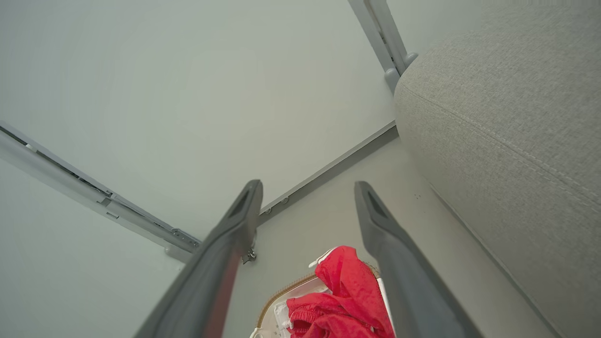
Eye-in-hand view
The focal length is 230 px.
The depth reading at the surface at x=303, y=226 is 81 cm.
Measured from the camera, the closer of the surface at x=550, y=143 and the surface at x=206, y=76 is the surface at x=550, y=143.
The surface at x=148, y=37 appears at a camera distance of 56 cm.
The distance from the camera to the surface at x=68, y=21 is 51 cm.
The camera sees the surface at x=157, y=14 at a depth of 54 cm.
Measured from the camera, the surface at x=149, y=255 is 74 cm away.
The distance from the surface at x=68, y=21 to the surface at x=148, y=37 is 18 cm.
